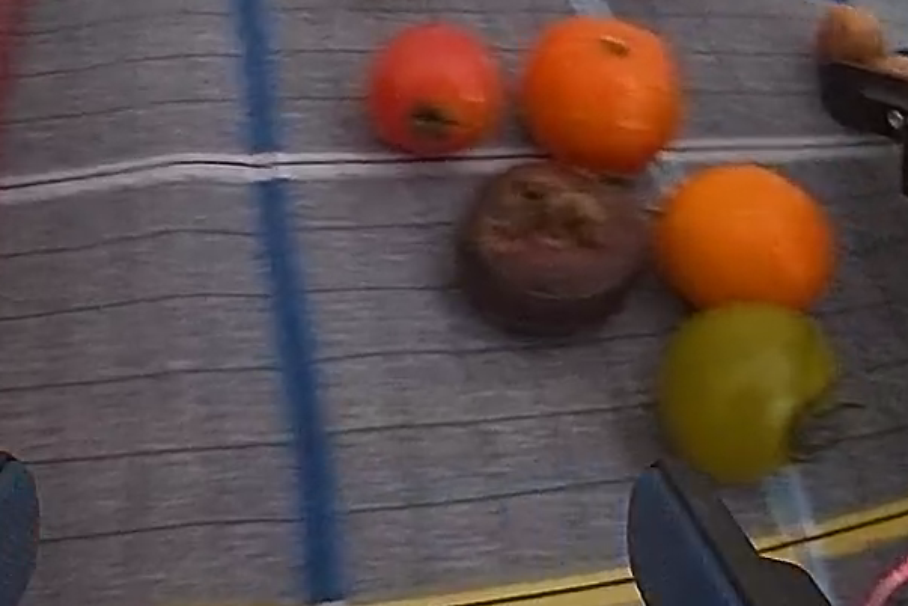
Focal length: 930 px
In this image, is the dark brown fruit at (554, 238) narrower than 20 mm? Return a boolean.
false
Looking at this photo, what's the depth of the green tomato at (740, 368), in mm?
165 mm
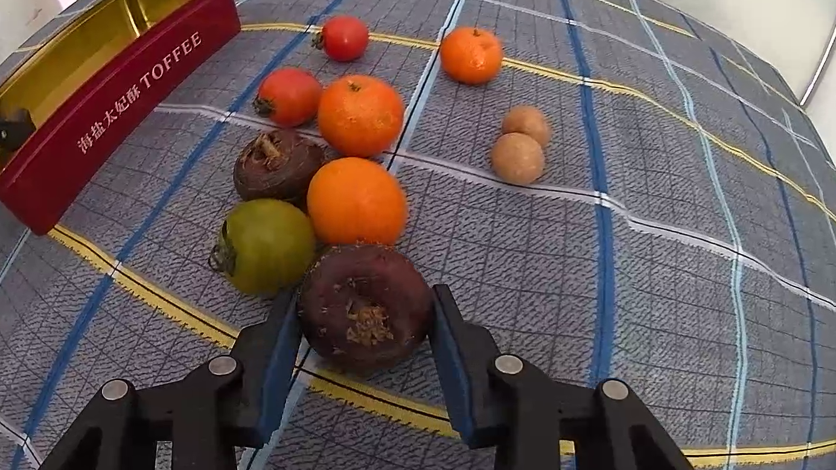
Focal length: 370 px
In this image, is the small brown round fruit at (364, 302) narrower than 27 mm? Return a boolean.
false
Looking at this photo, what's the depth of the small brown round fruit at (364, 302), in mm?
102 mm
